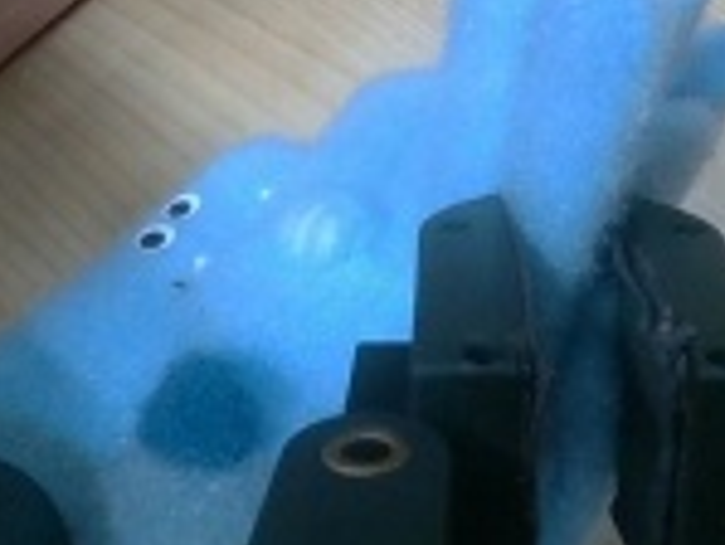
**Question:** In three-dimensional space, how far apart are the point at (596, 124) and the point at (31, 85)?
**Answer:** 20.4cm.

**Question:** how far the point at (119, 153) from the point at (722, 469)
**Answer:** 19.6cm.

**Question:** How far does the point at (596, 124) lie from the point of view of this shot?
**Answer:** 8.3cm.

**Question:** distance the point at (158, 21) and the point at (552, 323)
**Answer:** 19.8cm.

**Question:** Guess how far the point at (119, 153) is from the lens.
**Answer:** 24.2cm.

